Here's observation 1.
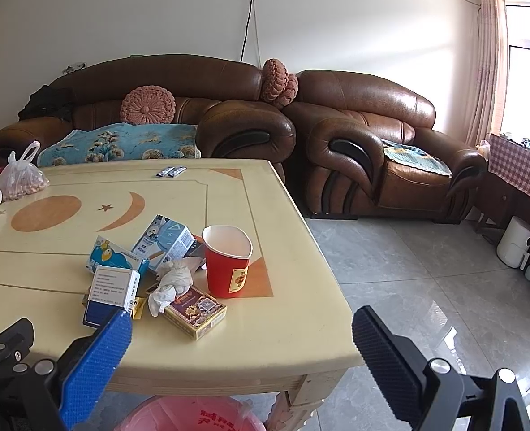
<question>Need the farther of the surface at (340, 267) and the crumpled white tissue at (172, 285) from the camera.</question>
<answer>surface at (340, 267)</answer>
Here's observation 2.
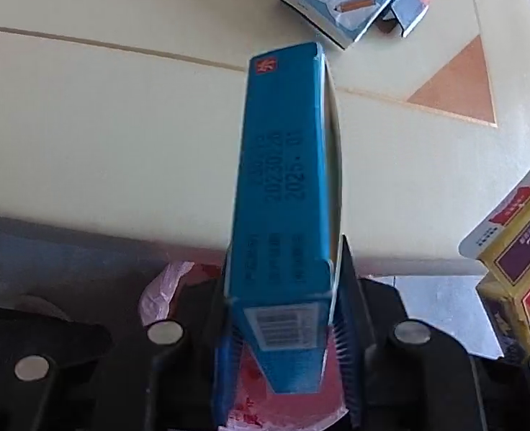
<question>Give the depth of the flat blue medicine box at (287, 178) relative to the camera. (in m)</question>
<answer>0.08</answer>
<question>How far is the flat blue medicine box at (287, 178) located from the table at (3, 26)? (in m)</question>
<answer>0.26</answer>
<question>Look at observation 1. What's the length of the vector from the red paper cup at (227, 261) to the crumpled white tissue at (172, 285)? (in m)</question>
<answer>0.08</answer>
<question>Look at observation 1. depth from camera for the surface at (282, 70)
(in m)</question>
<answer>1.74</answer>
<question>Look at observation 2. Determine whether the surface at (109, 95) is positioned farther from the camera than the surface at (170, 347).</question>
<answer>yes</answer>
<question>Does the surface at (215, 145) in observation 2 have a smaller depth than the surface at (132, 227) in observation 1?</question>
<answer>yes</answer>
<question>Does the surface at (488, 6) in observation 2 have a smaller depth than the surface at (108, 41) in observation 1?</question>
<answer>yes</answer>
